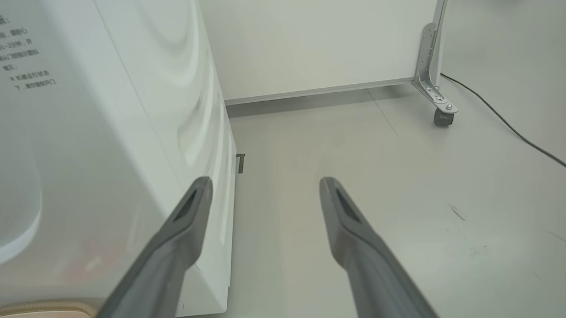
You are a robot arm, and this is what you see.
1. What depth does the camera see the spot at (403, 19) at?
70 cm.
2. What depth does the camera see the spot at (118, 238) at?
24 cm.
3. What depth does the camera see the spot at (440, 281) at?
43 cm.
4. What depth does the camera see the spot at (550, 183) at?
56 cm.
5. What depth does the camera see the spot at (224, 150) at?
53 cm.
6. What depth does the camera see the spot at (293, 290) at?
43 cm.
